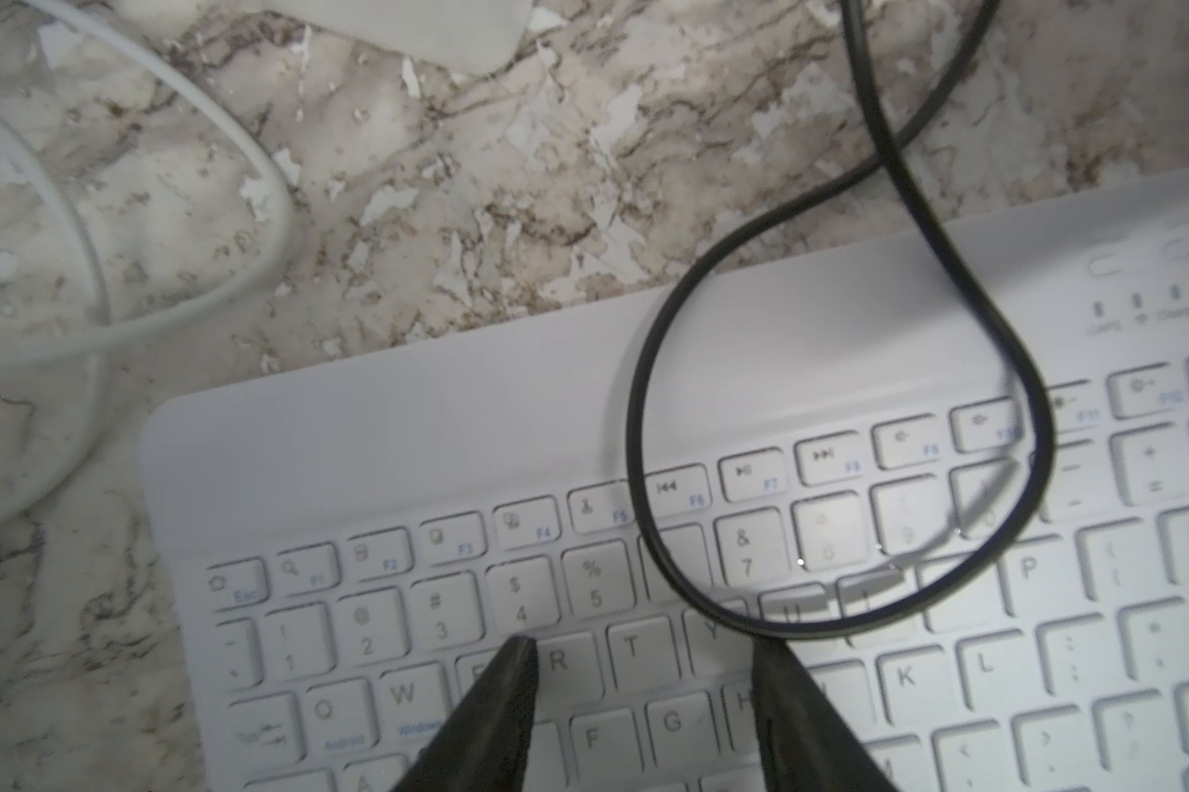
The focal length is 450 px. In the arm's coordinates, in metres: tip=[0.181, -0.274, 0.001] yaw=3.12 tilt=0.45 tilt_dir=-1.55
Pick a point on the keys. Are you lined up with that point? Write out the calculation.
Keys: at (631, 649)
Going straight down, the gripper lands at: (640, 654)
Offset right in the picture ≈ -0.002 m
Offset up in the picture ≈ 0.004 m
Picture right, in the arm's axes = (cos(yaw), sin(yaw)) = (cos(3.12), sin(3.12)) = (-1.000, 0.022)
Picture up, in the arm's axes = (-sin(yaw), cos(yaw)) = (-0.022, -1.000)
Move = offset right × picture right + offset up × picture up = -0.002 × (-1.000, 0.022) + 0.004 × (-0.022, -1.000) = (0.002, -0.004) m
Target = tip + move = (0.181, -0.274) + (0.002, -0.004) = (0.183, -0.278) m
Length of the move = √(0.002² + (-0.004)²) = 0.004 m
Lined up (within 0.02 m)? 0.004 < 0.02, so yes
